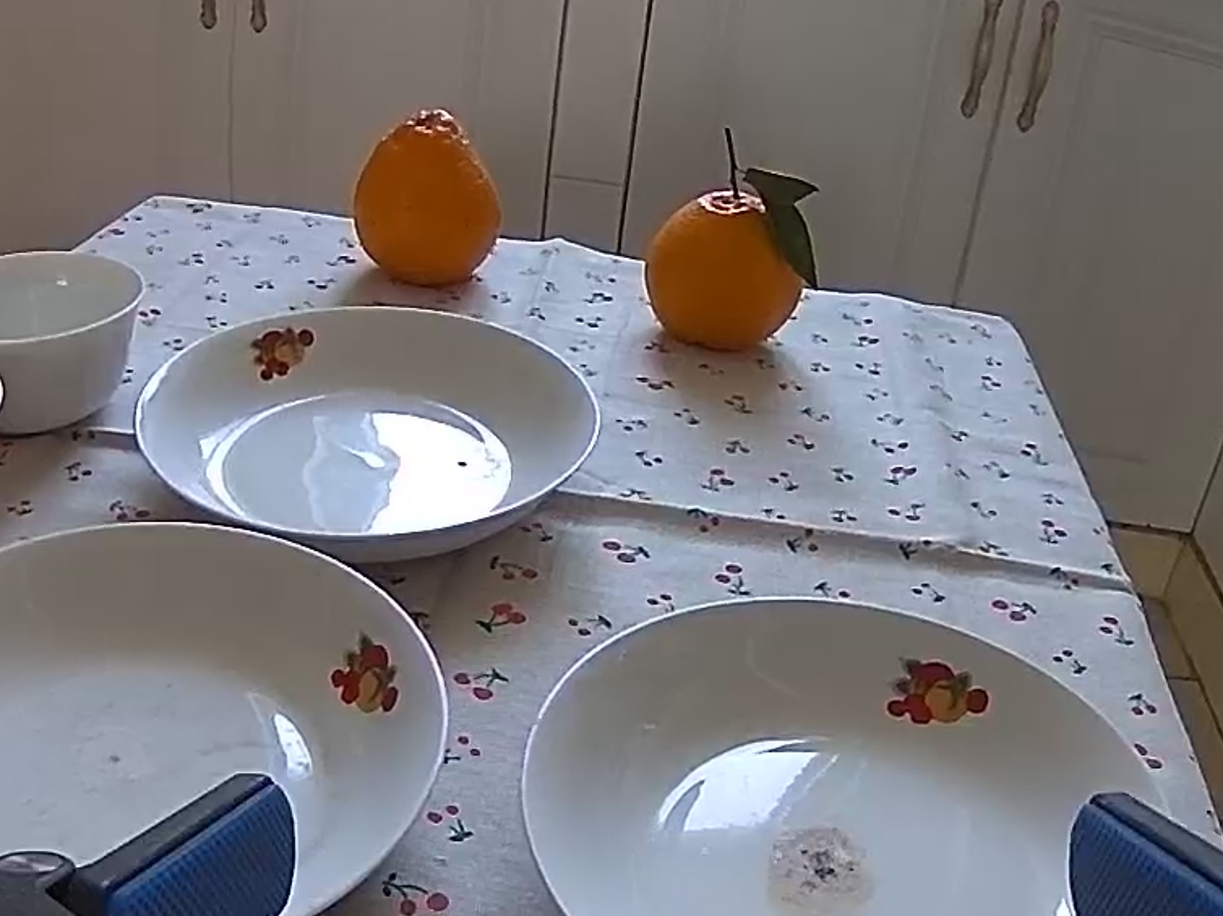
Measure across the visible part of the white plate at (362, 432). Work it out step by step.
Physical span: about 18.0 cm
Opposite edges: (138, 434), (596, 434)
Span in pixels = 596 - 138 = 458 px
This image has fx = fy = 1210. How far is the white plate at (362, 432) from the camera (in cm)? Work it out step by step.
Depth = focal length * physical span / span in pixels = 1210 * 18.0 / 458 = 47.6 cm
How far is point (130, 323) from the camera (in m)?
0.466
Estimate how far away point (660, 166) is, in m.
1.278
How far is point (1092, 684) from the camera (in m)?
0.426
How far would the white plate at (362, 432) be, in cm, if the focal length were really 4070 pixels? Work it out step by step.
Depth = focal length * physical span / span in pixels = 4070 * 18.0 / 458 = 160.0 cm
